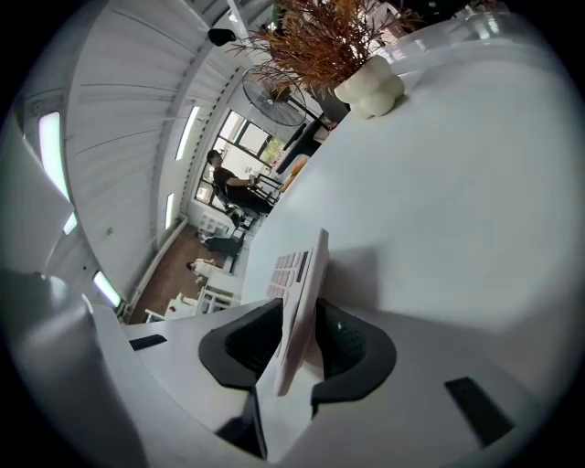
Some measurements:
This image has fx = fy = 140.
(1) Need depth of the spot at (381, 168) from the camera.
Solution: 13.2 cm.
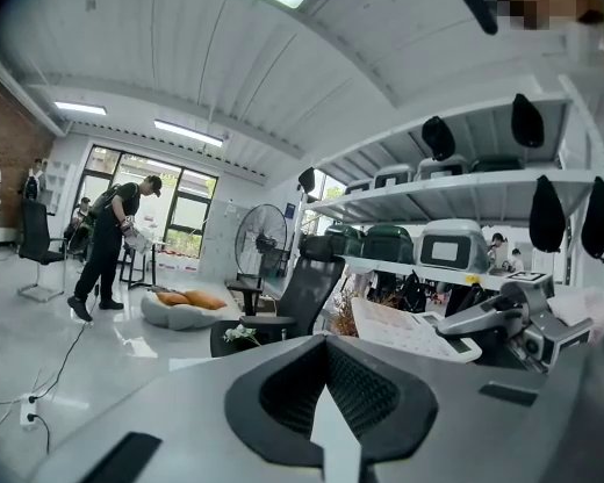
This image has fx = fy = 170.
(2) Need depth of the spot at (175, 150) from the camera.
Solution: 353.4 cm.
